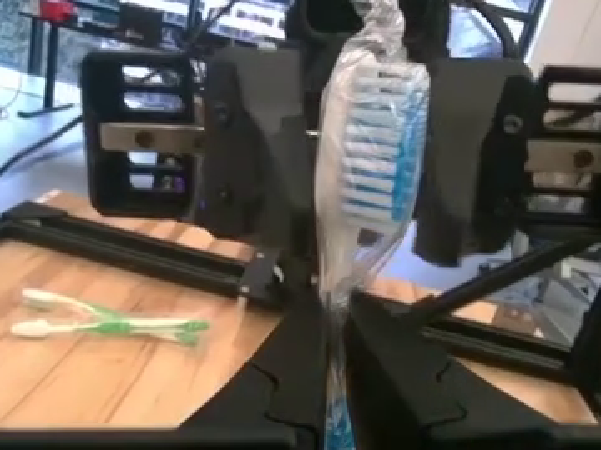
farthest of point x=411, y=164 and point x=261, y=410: point x=411, y=164
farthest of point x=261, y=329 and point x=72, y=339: point x=261, y=329
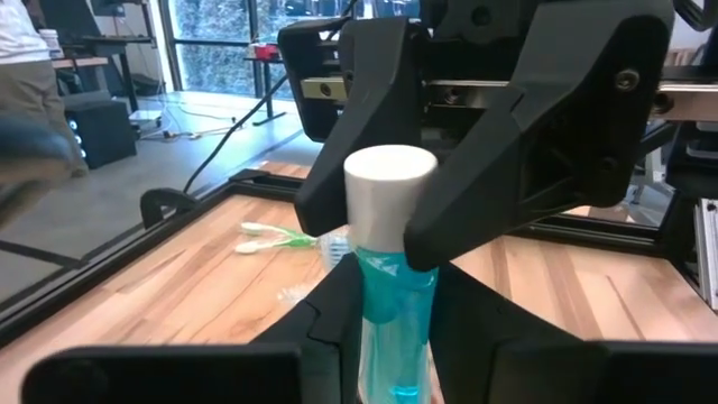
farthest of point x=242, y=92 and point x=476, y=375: point x=242, y=92
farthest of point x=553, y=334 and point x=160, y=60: point x=160, y=60
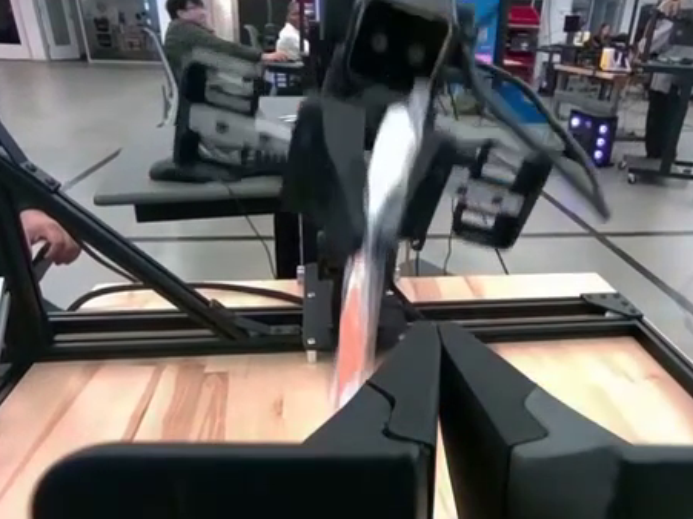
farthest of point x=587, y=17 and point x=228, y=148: point x=587, y=17
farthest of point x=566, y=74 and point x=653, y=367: point x=566, y=74
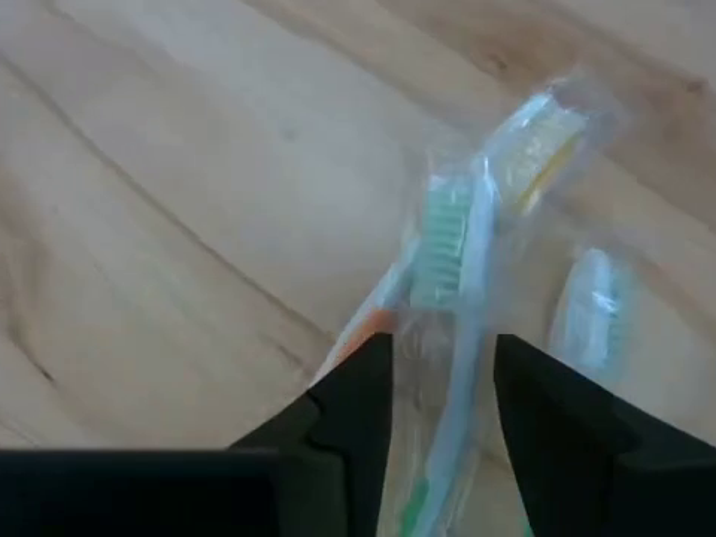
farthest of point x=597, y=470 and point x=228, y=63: point x=228, y=63
